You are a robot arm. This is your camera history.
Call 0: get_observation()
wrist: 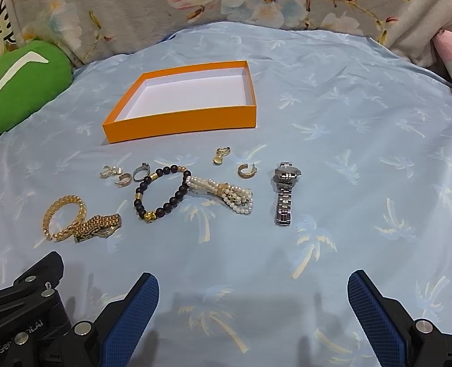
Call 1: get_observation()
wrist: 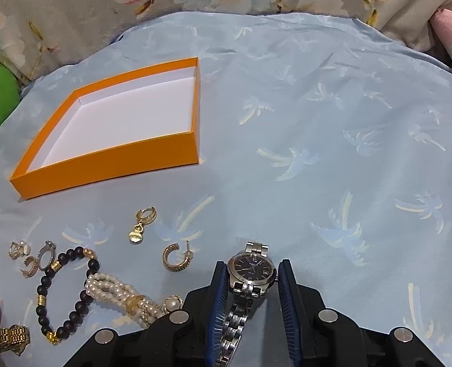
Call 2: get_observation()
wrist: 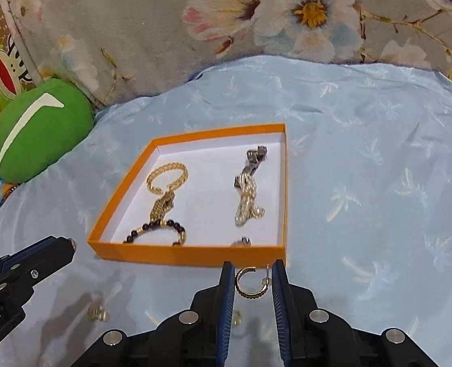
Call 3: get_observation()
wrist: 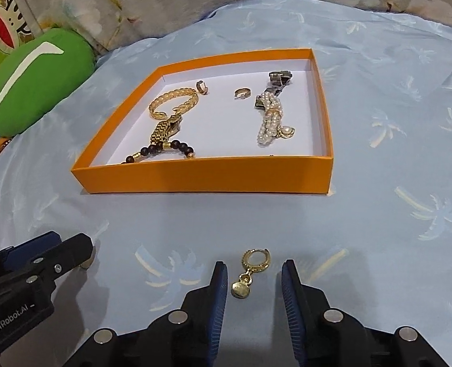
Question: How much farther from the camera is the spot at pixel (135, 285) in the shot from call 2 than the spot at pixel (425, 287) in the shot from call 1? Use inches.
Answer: 4.4 inches

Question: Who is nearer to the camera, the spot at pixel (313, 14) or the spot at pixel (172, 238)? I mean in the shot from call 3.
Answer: the spot at pixel (172, 238)

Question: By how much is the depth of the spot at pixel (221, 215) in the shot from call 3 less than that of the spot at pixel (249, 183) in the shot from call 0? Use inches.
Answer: 3.3 inches

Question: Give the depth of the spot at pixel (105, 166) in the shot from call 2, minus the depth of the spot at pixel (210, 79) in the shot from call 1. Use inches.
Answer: 3.5 inches

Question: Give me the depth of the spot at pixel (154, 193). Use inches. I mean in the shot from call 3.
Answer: 7.5 inches

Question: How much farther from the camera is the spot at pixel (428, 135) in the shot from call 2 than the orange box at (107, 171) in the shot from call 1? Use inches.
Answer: 3.0 inches

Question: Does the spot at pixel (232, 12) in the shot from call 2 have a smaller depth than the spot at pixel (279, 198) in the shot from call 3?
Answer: no

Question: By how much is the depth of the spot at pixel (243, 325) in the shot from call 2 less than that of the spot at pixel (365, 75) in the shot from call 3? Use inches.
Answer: 3.2 inches

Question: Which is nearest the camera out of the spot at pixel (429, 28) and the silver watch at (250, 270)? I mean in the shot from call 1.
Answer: the silver watch at (250, 270)

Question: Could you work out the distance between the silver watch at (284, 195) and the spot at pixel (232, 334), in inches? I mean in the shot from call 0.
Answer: 5.0 inches

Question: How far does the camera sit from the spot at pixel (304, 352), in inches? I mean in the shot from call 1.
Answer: 2.2 inches

